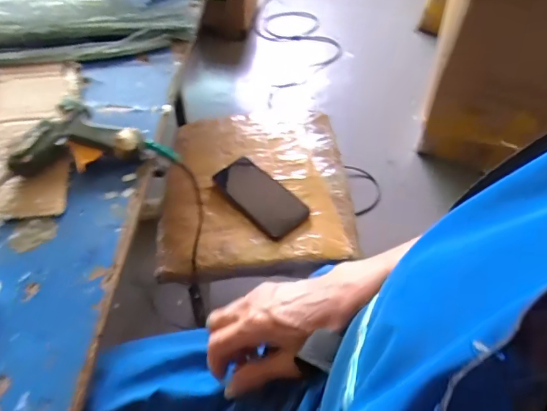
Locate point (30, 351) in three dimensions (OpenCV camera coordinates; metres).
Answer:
(-0.200, 0.120, 0.366)

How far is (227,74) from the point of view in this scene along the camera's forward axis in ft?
5.760

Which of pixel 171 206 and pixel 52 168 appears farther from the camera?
pixel 171 206

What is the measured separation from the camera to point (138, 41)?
643 mm

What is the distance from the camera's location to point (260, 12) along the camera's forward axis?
1972 millimetres

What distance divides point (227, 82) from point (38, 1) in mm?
1085

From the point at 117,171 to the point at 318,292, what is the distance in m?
0.267

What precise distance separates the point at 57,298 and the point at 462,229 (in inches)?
13.30

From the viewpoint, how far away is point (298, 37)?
1.862 m

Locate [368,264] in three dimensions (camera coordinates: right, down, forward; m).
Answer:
(0.078, 0.048, 0.374)

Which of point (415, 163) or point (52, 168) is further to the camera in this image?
point (415, 163)

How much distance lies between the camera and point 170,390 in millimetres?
370

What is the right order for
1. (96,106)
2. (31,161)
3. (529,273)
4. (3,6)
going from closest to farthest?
(529,273) → (31,161) → (96,106) → (3,6)

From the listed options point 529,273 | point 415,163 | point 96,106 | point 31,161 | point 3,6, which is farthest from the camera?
point 415,163

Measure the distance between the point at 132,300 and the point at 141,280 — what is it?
58 millimetres

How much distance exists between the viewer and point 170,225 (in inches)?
29.77

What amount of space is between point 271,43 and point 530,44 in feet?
3.571

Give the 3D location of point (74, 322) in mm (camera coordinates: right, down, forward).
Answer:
(-173, 101, 386)

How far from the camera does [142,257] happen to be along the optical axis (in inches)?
47.67

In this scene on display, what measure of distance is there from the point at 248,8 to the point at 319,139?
122.5cm

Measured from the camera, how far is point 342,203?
737mm

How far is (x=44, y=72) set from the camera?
593 millimetres

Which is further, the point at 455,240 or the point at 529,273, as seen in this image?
the point at 455,240
